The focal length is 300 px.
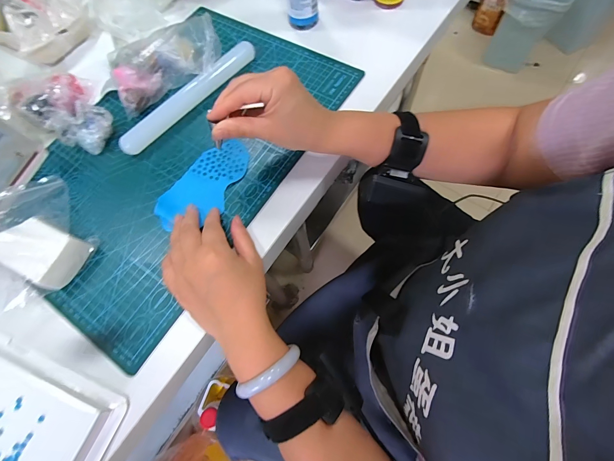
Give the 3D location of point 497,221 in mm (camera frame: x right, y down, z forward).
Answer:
(165, -8, 264)

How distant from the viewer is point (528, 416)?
170mm

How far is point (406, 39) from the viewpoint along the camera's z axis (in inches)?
17.33

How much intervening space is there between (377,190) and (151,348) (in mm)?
280

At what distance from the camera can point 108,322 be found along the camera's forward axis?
31.0cm

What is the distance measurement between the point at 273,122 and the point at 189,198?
0.142 meters

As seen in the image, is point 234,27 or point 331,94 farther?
point 234,27

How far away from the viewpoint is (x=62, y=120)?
1.191 feet

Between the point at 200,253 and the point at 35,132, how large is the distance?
34.1cm

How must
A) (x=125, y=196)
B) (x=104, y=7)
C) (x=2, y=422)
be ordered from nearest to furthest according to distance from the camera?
(x=2, y=422) → (x=125, y=196) → (x=104, y=7)

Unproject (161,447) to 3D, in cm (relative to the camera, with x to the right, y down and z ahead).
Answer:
(-36.9, 54.9, 77.1)

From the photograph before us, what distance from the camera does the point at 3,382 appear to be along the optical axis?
283 mm

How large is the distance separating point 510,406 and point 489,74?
179.8 cm

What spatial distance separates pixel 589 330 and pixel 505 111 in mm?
247

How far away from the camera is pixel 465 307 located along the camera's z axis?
237 millimetres

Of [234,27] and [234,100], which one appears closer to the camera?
[234,100]

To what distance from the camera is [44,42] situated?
43.7 centimetres

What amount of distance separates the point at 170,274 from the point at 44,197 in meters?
0.206

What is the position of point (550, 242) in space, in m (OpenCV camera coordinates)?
(0.161, 0.008, 0.202)

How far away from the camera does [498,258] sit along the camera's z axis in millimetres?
233

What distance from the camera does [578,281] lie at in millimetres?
176

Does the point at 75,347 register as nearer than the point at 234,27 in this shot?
Yes

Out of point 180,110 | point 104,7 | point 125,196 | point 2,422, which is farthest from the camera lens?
point 104,7
